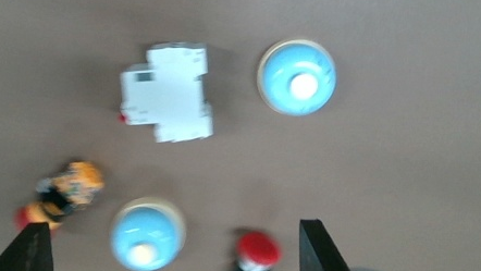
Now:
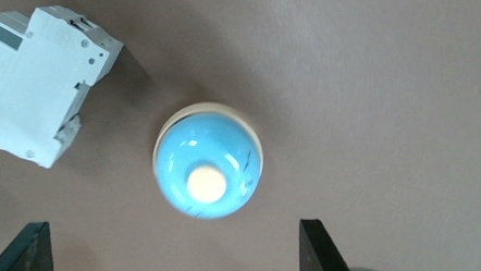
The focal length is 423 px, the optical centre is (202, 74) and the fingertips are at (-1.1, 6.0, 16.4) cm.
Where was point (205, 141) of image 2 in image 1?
[287, 65]
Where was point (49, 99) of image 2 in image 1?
[186, 96]
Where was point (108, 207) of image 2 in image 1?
[256, 144]
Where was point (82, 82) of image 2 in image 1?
[198, 74]
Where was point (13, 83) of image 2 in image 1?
[162, 99]
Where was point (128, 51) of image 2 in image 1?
[210, 45]
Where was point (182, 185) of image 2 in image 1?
[289, 97]
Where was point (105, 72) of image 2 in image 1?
[206, 62]
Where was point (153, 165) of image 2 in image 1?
[266, 101]
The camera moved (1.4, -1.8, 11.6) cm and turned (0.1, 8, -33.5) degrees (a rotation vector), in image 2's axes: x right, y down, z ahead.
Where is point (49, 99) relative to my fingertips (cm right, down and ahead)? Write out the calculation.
In image 1: (186, 96)
Lens distortion: small
With the camera's turn undone = (186, 96) rotated by (-0.1, -8, 33.5) degrees = (120, 67)
Disparity in x = 120 - 49 = 71 px
Pixels from centre = 120 - 202 = -82 px
Depth = (focal length * move right - pixels from centre * move ahead) / disparity = (423 * 1.4 - (-82) * 11.6) / 71 = (592.2 - (-951.2)) / 71 = 1543.4 / 71 = 21.7 cm
Right of the camera = (x - centre x) * depth / focal length = (49 - 202) * 21.7 / 423 = -7.8 cm
Down from the camera = (y - centre y) * depth / focal length = (99 - 74) * 21.7 / 423 = 1.3 cm
Offset = (right, down, depth) - fingertips = (-7.8, 1.3, 21.7) - (-1.1, 6.0, 16.4) = (-6.7, -4.7, 5.3) cm
If I closed now, would that point be between the fingertips? no
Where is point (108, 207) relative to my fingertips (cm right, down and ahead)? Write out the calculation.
In image 1: (256, 144)
Lens distortion: small
With the camera's turn undone = (256, 144) rotated by (-0.1, -8, 33.5) degrees = (152, 146)
Disparity in y = 146 - 207 = -61 px
Pixels from centre = 146 - 74 = 72 px
Depth = (focal length * move down - pixels from centre * move ahead) / disparity = (423 * (-1.8) - 72 * 11.6) / (-61) = (-761.4 - 835.2) / (-61) = -1596.6 / (-61) = 26.2 cm
Right of the camera = (x - centre x) * depth / focal length = (108 - 202) * 26.2 / 423 = -5.8 cm
Down from the camera = (y - centre y) * depth / focal length = (207 - 74) * 26.2 / 423 = 8.2 cm
Offset = (right, down, depth) - fingertips = (-5.8, 8.2, 26.2) - (-1.1, 6.0, 16.4) = (-4.7, 2.2, 9.8) cm
If I closed now, would that point be between the fingertips? no
